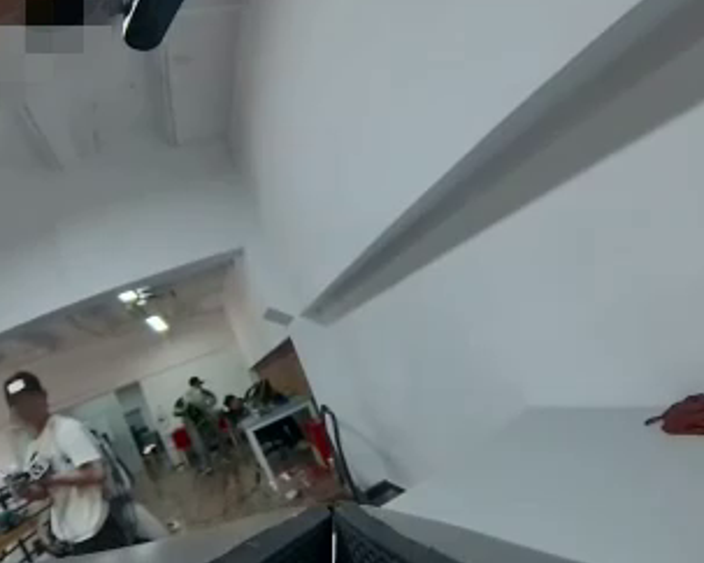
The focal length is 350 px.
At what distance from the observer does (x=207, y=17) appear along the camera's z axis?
147.2 cm

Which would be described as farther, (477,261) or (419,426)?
(419,426)

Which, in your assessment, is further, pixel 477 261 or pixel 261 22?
pixel 261 22

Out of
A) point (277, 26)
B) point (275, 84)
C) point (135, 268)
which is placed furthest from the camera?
point (135, 268)

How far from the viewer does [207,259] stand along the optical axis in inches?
81.74

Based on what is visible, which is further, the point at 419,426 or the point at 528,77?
the point at 419,426

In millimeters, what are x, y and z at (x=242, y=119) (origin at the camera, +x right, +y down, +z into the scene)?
(-621, -962, 1949)

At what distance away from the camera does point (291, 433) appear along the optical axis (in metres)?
3.016

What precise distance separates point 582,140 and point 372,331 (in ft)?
4.025

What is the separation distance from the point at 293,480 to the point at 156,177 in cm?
246.7

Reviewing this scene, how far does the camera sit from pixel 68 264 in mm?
1694

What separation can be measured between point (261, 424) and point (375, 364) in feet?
5.044

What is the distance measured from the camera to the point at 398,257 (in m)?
1.283

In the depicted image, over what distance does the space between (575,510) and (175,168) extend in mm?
2572

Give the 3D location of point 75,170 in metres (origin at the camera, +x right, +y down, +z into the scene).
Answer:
(-1.769, -0.780, 1.886)

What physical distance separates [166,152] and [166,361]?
3.196m

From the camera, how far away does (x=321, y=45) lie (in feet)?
3.341

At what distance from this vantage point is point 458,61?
0.628 metres

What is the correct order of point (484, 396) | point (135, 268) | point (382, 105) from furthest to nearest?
point (135, 268)
point (484, 396)
point (382, 105)

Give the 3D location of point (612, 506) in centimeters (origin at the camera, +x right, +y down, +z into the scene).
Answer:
(41.4, 32.9, 41.4)

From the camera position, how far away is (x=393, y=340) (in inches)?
59.38

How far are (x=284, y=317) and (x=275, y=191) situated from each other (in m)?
0.784

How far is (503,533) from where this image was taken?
1.559ft
